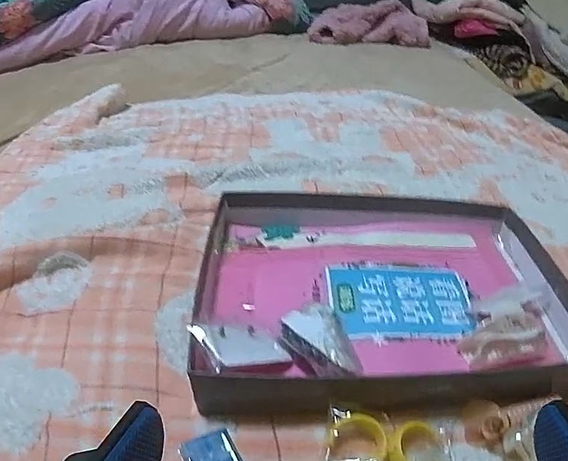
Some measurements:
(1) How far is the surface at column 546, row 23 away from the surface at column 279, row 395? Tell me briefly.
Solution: They're about 189.5 cm apart.
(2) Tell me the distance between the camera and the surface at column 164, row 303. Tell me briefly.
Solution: Approximately 36.2 cm.
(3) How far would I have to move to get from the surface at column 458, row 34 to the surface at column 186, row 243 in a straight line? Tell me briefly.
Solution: ~159.9 cm
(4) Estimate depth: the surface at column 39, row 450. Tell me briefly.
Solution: I'd say 24.1 cm.
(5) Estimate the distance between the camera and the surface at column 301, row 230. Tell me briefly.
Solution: It's 45.7 cm away.
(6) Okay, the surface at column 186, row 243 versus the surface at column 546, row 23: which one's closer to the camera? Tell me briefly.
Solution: The closer one is the surface at column 186, row 243.
